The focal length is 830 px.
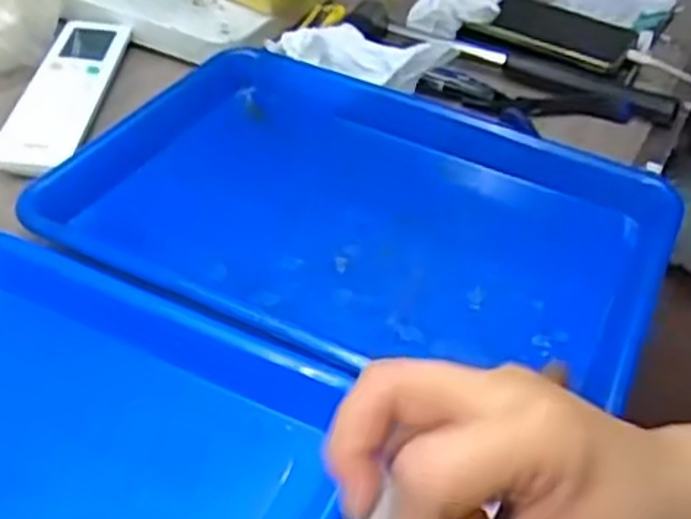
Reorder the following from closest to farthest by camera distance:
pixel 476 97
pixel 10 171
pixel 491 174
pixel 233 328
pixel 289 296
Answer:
pixel 233 328 < pixel 289 296 < pixel 10 171 < pixel 491 174 < pixel 476 97

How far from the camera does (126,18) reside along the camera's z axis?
0.628m

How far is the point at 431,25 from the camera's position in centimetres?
68.4

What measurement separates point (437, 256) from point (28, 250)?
0.229 m

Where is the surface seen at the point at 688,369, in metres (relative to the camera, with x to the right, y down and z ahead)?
(0.612, 0.196, 1.496)

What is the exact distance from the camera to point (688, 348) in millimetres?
1497

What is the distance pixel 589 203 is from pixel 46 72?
0.374 metres

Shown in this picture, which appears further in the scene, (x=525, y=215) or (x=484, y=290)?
(x=525, y=215)

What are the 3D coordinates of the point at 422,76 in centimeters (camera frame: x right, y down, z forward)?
(5.8, -13.7, 63.0)

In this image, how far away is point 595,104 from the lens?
2.095ft

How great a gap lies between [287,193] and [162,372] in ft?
0.549

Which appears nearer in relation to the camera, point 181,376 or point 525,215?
point 181,376

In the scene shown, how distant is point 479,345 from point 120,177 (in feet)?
0.735

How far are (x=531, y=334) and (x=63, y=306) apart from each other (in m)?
0.245

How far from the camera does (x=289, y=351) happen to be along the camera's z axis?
0.381 meters

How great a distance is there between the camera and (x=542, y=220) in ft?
1.763

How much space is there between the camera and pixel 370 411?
239mm

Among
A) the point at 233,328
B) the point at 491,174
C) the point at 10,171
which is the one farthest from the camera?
the point at 491,174

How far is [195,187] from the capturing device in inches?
19.35

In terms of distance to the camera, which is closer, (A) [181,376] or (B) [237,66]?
(A) [181,376]

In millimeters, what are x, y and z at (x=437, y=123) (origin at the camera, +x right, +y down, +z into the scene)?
(62, -91, 565)

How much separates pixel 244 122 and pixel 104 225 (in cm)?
16.8

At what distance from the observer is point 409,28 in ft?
2.236
